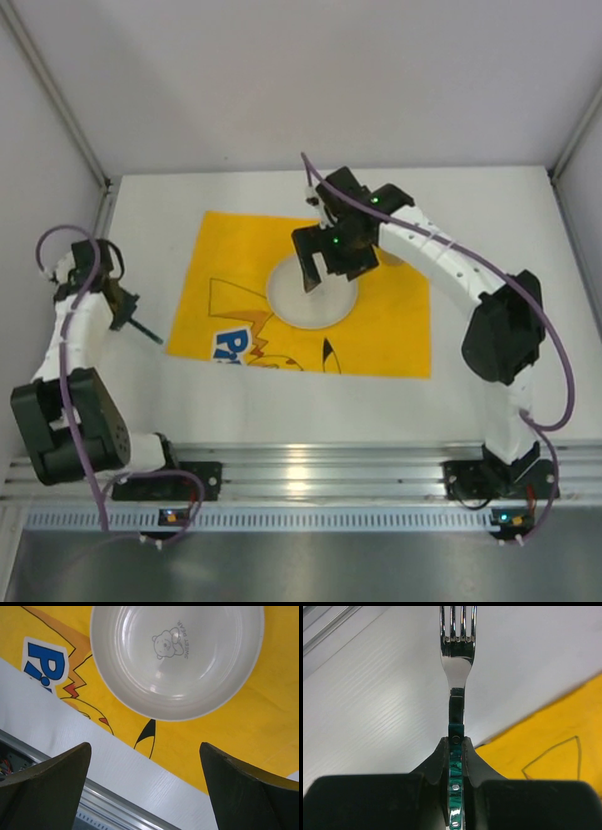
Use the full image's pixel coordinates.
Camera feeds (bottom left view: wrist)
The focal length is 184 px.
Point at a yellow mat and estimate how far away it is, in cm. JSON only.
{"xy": [224, 732], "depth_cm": 27.0}
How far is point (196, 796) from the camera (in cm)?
34.4
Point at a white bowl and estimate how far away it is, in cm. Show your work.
Pixel: (177, 657)
Edge pixels: (96, 663), (255, 663)
Size in pixels = 255 - 96 = 159 px
True size ≈ 19.4 cm
Depth = focal length · true size / size in pixels = 184 · 19.4 / 159 = 22.5 cm
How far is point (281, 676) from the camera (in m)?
0.218
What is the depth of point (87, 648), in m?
0.265
